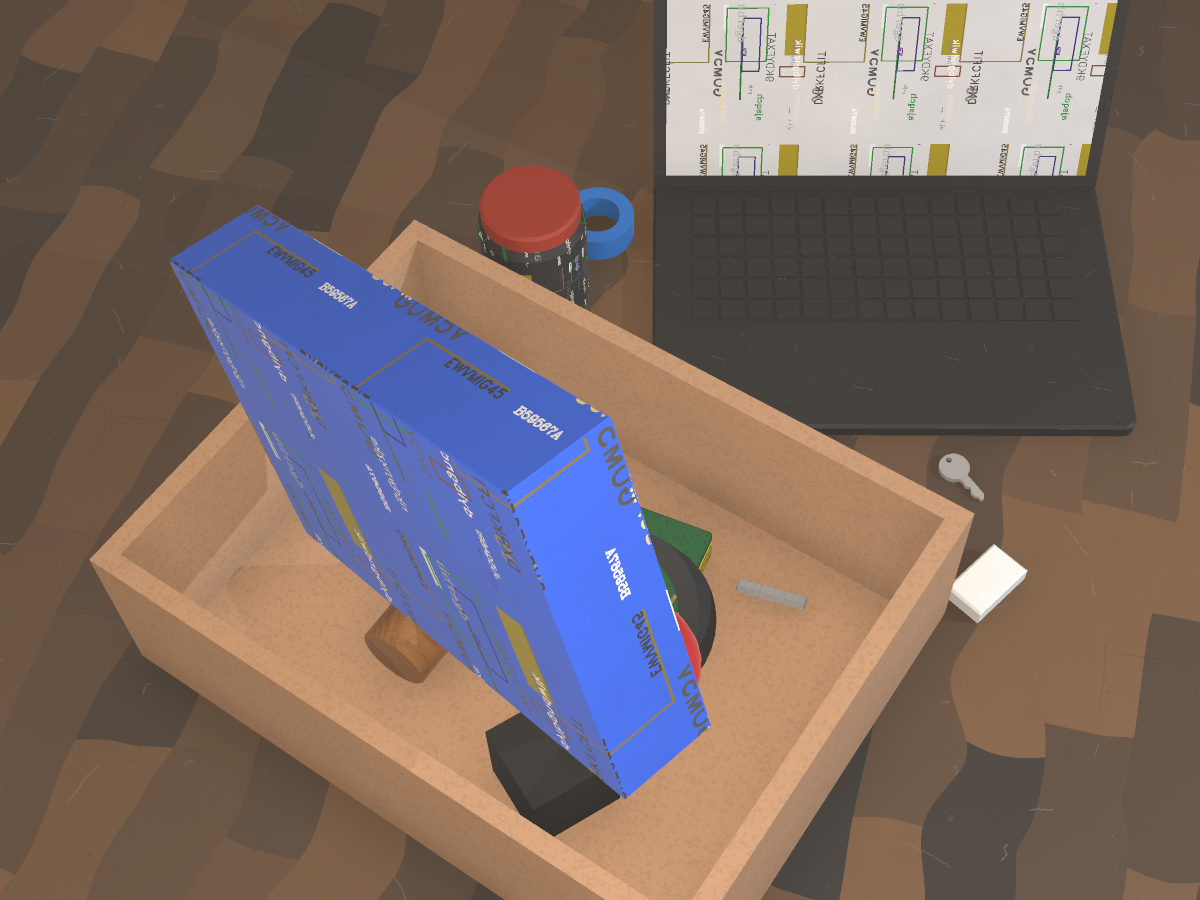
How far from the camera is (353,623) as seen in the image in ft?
3.527

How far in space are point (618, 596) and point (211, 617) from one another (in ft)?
0.964

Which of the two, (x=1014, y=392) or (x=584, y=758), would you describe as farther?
(x=1014, y=392)

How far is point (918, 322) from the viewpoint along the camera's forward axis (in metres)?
1.181

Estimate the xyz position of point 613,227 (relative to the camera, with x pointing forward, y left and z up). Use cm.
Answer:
(122.6, -1.0, 15.9)

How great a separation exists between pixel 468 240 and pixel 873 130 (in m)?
0.300

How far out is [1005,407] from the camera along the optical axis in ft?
3.742

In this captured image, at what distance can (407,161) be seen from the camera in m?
1.292

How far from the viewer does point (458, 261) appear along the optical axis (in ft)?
3.551

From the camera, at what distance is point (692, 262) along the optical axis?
47.86 inches

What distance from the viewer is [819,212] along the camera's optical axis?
4.057 ft

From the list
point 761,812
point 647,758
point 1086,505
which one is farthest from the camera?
point 1086,505

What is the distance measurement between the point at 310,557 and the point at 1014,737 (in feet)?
1.480

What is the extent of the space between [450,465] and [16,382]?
0.579m

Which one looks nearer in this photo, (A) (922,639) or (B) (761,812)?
(B) (761,812)

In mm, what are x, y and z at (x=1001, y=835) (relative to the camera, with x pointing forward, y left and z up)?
(992, -231, -222)

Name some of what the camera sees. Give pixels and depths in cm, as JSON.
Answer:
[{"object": "laptop", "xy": [891, 211], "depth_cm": 123.5}]

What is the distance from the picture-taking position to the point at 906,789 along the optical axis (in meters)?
1.009
